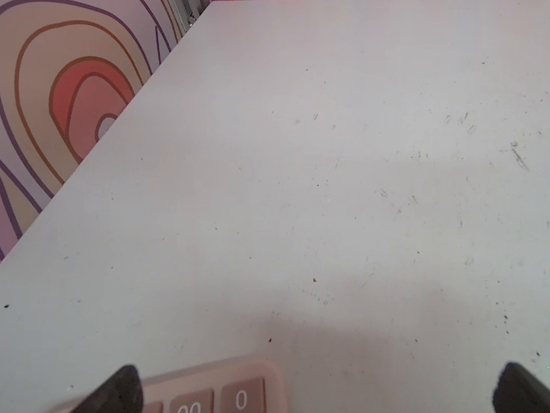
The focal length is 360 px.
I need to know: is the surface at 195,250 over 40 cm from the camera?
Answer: no
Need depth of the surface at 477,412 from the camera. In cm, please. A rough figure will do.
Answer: 14
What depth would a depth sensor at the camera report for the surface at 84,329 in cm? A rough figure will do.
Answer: 20
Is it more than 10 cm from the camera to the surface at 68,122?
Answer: yes
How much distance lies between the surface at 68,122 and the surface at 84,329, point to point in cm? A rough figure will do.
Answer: 22
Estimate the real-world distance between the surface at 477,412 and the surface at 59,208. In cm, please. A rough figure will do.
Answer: 27
